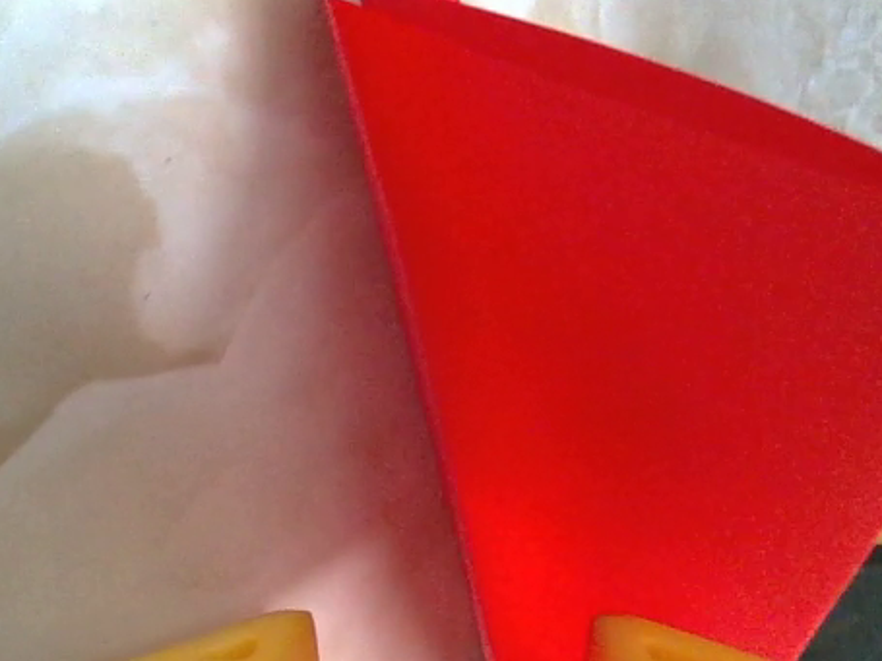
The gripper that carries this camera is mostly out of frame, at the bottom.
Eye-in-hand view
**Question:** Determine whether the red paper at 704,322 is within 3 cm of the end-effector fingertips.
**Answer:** no

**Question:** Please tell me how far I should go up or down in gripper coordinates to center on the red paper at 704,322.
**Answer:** up 4.0 cm

